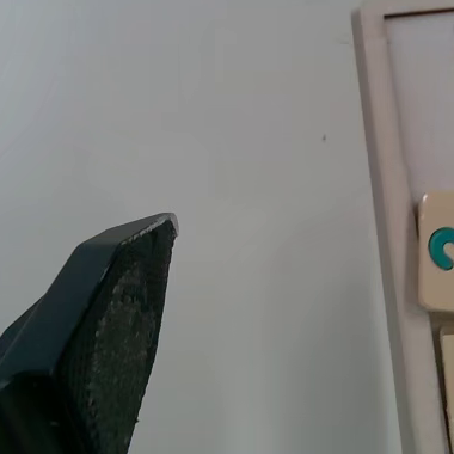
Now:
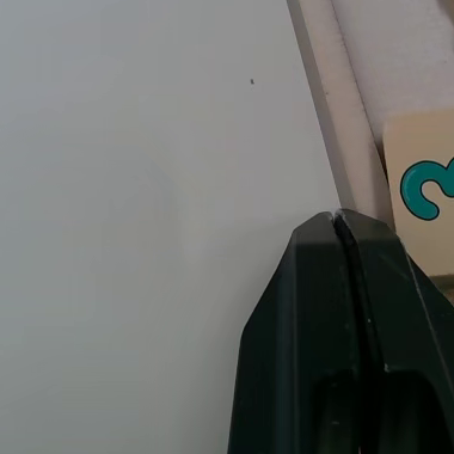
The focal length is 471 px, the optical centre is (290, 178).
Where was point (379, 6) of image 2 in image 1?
[429, 104]
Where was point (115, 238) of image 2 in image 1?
[198, 236]
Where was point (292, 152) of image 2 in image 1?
[348, 199]
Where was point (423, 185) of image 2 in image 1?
[445, 244]
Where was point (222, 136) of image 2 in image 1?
[295, 176]
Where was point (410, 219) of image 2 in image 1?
[432, 266]
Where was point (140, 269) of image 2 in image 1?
[216, 264]
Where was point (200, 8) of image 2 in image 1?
[289, 71]
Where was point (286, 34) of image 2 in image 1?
[355, 108]
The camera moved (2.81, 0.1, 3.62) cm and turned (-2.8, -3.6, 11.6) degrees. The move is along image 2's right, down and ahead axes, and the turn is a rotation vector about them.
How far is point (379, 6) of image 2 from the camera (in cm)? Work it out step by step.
Match in image 1: (429, 104)
Lens distortion: small
With the camera's turn undone = (429, 104) rotated by (2.8, 3.6, -11.6) degrees = (442, 48)
Shift in x = 442 - 379 = 63 px
Pixels from centre = 442 - 290 = 152 px
Depth = (focal length * move right - pixels from centre * move ahead) / shift = (471 * 2.81 - 152 * 3.62) / 63 = (1323.51 - 550.24) / 63 = 773.27 / 63 = 12.3 cm
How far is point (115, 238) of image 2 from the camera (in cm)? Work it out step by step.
Match in image 1: (198, 236)
Lens distortion: small
With the camera's turn undone = (198, 236) rotated by (2.8, 3.6, -11.6) degrees = (240, 227)
Shift in x = 240 - 115 = 125 px
Pixels from centre = 240 - 290 = -50 px
Depth = (focal length * move right - pixels from centre * move ahead) / shift = (471 * 2.81 - (-50) * 3.62) / 125 = (1323.51 - (-181)) / 125 = 1504.51 / 125 = 12.0 cm
